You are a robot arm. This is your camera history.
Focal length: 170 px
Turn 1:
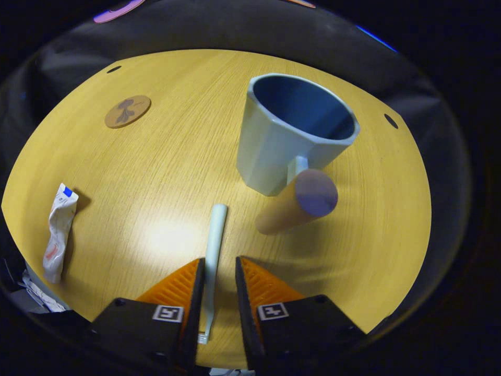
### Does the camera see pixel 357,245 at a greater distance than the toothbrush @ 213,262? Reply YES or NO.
YES

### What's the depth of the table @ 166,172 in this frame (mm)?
163

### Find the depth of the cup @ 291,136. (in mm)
79

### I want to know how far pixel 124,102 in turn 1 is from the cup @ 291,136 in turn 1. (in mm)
302

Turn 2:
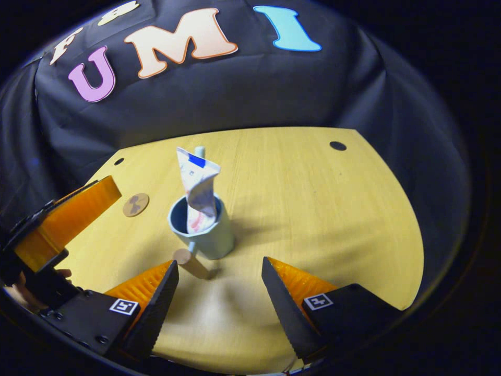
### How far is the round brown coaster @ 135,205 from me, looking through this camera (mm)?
359

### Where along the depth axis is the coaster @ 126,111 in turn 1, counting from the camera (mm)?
187

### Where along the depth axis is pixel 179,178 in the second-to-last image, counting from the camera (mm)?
163

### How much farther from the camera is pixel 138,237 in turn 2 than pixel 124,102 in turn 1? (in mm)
88

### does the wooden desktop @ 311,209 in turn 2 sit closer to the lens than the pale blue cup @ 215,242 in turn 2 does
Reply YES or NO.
NO

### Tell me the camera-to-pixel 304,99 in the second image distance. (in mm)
501

